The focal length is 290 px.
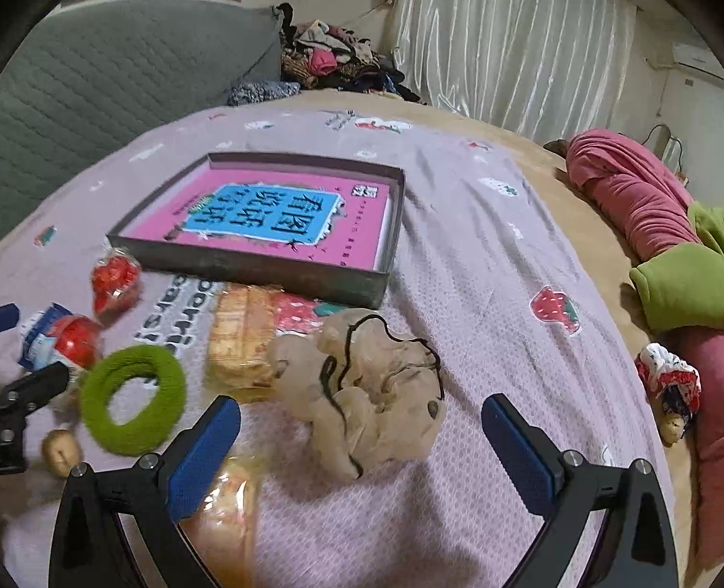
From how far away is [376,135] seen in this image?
1.846 ft

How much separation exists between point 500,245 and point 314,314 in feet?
0.771

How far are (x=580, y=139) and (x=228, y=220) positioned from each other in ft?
3.006

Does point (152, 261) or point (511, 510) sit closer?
point (511, 510)

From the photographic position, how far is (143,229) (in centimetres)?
27.1

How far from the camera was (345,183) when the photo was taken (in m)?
0.376

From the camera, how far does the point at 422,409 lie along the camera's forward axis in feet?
0.390

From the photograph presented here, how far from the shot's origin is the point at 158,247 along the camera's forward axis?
22.1 centimetres

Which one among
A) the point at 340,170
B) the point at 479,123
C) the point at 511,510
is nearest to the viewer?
the point at 511,510

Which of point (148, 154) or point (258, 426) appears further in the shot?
point (148, 154)

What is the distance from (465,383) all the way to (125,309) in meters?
0.277

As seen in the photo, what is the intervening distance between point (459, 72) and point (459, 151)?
78.14 inches

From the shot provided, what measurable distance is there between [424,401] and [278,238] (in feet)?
0.716

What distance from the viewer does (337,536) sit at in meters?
0.104

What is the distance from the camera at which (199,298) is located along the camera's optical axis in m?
0.216

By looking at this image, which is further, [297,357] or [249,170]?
[249,170]

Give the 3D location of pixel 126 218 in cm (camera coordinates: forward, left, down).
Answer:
(25.0, 27.3, -9.4)

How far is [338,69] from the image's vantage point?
54.16 inches

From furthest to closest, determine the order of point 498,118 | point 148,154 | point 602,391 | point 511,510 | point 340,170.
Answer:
point 498,118 → point 148,154 → point 340,170 → point 602,391 → point 511,510

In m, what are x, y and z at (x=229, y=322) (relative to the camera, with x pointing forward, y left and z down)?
(0.163, 0.080, 0.016)

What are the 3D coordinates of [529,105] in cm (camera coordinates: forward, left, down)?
(184.6, -145.3, -168.3)

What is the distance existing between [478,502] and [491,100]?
2695mm

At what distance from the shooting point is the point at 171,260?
0.230 meters
